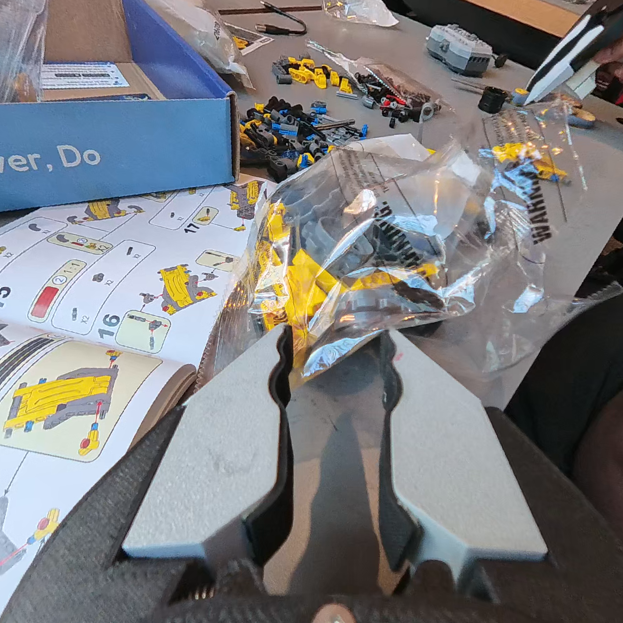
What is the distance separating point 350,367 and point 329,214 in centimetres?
8.0

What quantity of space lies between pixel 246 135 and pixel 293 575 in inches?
12.73

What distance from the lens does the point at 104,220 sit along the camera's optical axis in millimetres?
245

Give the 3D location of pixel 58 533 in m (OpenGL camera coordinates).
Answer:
(-0.043, -0.039, -0.063)

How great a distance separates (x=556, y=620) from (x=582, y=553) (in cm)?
1.3

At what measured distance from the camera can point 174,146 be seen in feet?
0.856

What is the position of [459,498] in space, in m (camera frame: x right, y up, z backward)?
(0.028, -0.036, -0.065)

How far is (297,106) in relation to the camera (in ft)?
1.326

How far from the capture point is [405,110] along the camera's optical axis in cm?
44.5

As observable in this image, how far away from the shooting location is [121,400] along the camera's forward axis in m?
0.140

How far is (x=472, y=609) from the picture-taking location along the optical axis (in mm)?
45

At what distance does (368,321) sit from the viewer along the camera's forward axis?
15.3 centimetres

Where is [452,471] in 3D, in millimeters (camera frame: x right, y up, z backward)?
(29, -33, -71)

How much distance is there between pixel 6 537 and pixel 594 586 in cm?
14.9

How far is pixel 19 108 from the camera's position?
213 mm

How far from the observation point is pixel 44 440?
12.8 centimetres
